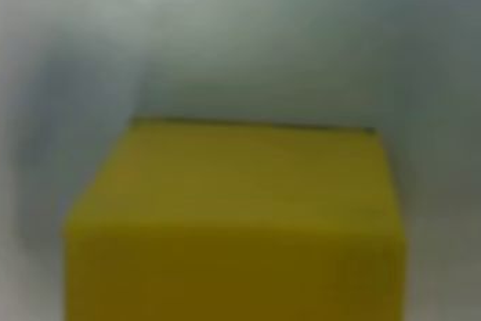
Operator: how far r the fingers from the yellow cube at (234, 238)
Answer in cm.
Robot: 3.2 centimetres
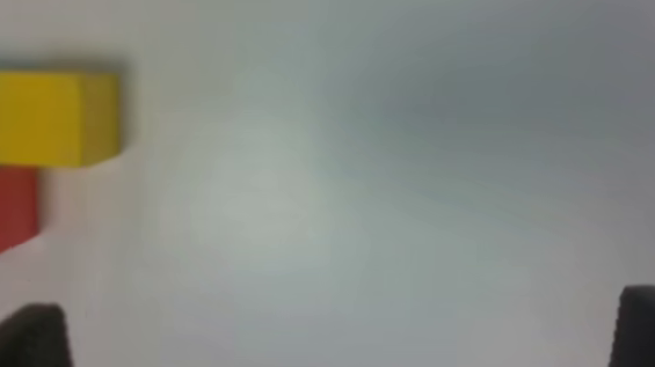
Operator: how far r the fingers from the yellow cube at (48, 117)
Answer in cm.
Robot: 20.3 centimetres
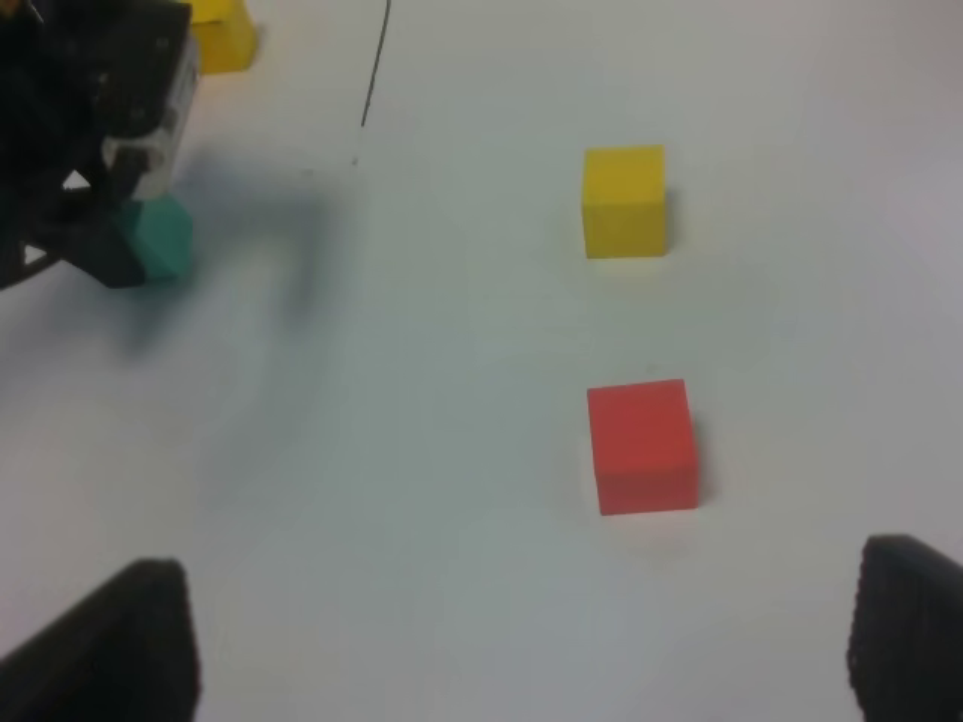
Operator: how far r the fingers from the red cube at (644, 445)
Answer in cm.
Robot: 25.2 centimetres
